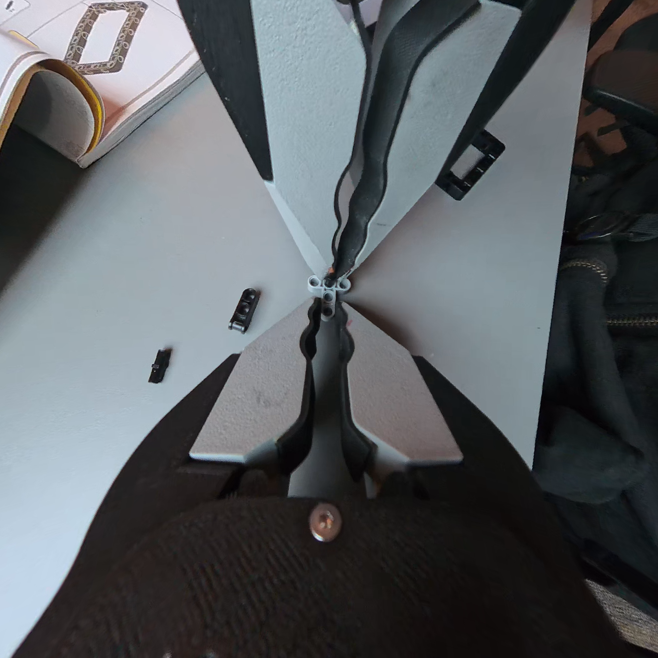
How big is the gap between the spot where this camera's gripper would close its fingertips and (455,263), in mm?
86

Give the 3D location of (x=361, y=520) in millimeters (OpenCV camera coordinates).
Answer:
(6, 35, 50)

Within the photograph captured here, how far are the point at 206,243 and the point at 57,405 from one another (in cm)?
10.3

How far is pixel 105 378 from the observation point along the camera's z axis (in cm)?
13.1

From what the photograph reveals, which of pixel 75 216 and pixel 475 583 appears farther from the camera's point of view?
pixel 75 216

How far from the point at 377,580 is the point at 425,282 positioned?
0.490 ft

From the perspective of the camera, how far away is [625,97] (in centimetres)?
28.8

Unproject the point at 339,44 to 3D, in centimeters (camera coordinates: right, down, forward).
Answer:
(0.2, -6.2, 6.0)

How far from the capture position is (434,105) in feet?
0.249

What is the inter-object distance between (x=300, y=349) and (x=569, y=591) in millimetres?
81

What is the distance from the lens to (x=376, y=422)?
7.2 centimetres

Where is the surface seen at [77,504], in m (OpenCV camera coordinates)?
(-0.107, 0.075, 0.118)

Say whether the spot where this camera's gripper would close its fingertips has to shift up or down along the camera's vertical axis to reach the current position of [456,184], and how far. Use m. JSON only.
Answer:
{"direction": "up", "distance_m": 0.078}

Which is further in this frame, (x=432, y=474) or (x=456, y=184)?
(x=456, y=184)

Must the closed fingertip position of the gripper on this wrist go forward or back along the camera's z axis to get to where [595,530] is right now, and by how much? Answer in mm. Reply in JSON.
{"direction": "forward", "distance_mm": 29}

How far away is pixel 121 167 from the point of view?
0.513 ft

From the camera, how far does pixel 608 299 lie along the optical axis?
18.4 cm

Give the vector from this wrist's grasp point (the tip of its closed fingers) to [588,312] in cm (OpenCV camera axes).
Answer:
(15.3, 0.5, 1.0)

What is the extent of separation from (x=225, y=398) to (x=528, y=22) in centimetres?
12.1

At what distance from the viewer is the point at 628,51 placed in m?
0.302

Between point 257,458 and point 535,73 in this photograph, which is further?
point 535,73

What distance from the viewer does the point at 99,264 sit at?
0.143 metres

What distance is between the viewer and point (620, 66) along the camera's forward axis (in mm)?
301

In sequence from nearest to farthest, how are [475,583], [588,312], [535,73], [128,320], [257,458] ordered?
1. [475,583]
2. [257,458]
3. [128,320]
4. [588,312]
5. [535,73]

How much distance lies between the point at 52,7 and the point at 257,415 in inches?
11.05

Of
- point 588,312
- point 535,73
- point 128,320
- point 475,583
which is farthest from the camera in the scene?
point 535,73

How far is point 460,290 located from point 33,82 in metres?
0.250
